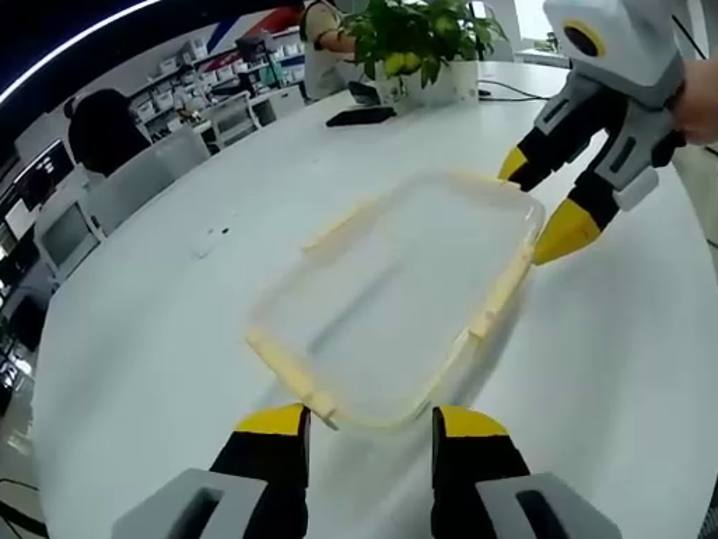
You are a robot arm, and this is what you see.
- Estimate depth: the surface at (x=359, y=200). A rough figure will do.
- 35 centimeters
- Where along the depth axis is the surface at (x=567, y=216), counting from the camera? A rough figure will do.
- 13 centimeters
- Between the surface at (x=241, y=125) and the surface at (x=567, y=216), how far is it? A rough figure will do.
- 318 centimeters
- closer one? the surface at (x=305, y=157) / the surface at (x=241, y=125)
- The surface at (x=305, y=157)
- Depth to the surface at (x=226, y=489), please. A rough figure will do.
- 5 centimeters
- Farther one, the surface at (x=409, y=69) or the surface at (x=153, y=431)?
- The surface at (x=409, y=69)
